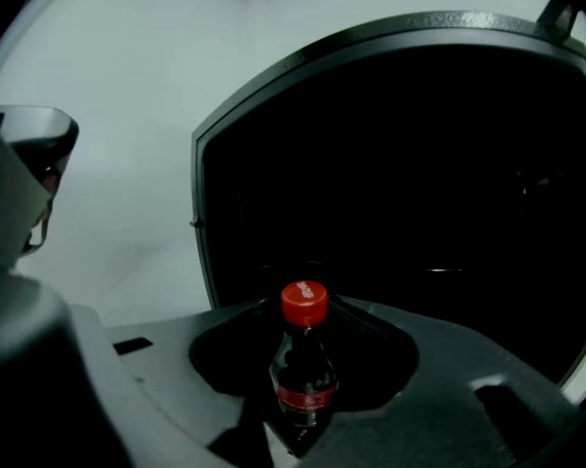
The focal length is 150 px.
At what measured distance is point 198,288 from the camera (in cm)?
44.3

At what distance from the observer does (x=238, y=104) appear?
0.11 meters

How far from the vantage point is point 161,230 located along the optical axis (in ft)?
1.19

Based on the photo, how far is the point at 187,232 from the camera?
0.42m

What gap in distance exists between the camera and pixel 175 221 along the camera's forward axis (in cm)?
39.2

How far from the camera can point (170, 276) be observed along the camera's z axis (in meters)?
0.38

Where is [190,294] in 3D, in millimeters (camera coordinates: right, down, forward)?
(-316, 189, 423)

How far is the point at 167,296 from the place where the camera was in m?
0.37

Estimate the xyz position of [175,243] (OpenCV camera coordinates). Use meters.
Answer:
(-0.337, 0.031, 0.394)

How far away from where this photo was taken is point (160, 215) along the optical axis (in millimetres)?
358

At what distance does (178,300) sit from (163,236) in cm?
19.4

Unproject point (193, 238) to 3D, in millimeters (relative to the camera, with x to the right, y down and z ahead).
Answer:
(-303, 16, 434)

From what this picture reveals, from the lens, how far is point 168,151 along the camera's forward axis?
1.154 feet
